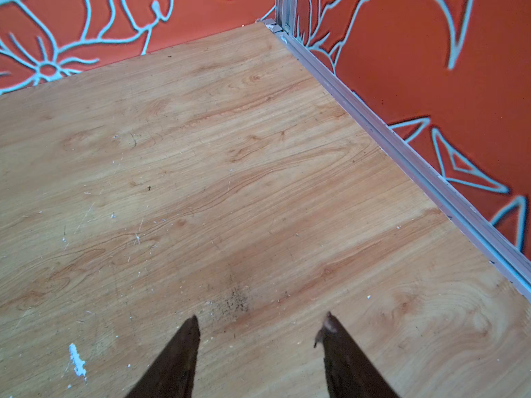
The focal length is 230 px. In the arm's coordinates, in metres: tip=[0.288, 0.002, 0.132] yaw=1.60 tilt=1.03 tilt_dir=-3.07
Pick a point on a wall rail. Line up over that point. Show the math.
Wall rail: at (437, 184)
Where the gripper would land: (268, 340)
Error right in the image ≈ 0.240 m
Error up in the image ≈ 0.177 m
Image right, in the arm's axes = (cos(yaw), sin(yaw)) = (cos(1.60), sin(1.60)) = (-0.029, 1.000)
Image up, in the arm's axes = (-sin(yaw), cos(yaw)) = (-1.000, -0.029)
Move = error right × image right + error up × image up = 0.240 × (-0.029, 1.000) + 0.177 × (-1.000, -0.029) = (-0.184, 0.235) m
Goal = tip + move = (0.288, 0.002) + (-0.184, 0.235) = (0.104, 0.237) m
Distance to move = √((-0.184)² + 0.235²) = 0.298 m
Lined up already (within 0.02 m)? 0.298 ≥ 0.02, so no
